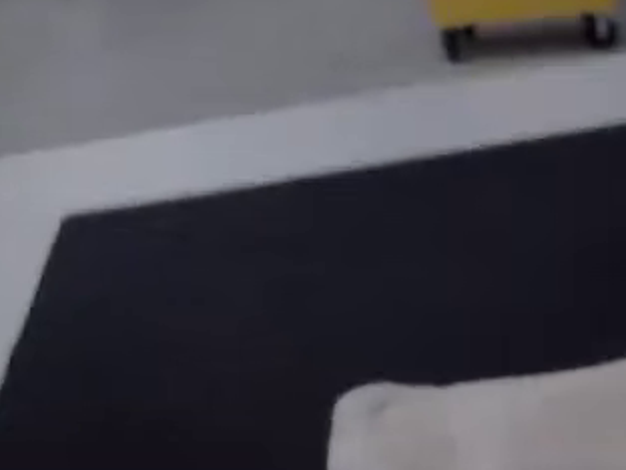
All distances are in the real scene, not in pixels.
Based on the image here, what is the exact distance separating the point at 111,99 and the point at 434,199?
132.07 inches

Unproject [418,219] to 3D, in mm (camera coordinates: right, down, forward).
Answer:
(76, -11, 795)

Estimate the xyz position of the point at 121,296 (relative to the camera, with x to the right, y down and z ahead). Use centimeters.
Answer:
(-13.2, 4.3, 75.5)

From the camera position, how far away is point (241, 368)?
641 mm

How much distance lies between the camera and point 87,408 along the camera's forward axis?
0.621m

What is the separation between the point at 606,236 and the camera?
2.348 feet

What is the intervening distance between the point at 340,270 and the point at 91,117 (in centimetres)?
324.1

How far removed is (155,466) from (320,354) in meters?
0.129

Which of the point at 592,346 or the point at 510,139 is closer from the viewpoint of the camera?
the point at 592,346

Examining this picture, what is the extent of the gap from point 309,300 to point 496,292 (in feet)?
0.392

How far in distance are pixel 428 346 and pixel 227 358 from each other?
119 mm

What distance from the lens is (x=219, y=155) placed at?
101.6 cm

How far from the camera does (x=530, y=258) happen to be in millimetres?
707

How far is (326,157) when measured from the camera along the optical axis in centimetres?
96.3

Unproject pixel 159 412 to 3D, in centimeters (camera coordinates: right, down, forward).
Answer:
(-8.5, 10.0, 60.7)

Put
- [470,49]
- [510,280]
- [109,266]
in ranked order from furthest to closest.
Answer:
[470,49] → [109,266] → [510,280]

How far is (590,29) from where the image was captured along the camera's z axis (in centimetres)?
387.1

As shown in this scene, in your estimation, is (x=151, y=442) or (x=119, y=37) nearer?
(x=151, y=442)

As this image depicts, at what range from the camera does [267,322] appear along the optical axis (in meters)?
0.687

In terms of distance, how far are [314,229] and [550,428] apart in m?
0.324

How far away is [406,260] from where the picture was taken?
2.420 feet

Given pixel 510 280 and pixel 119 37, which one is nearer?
pixel 510 280

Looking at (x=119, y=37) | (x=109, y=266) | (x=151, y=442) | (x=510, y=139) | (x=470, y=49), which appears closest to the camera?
(x=151, y=442)
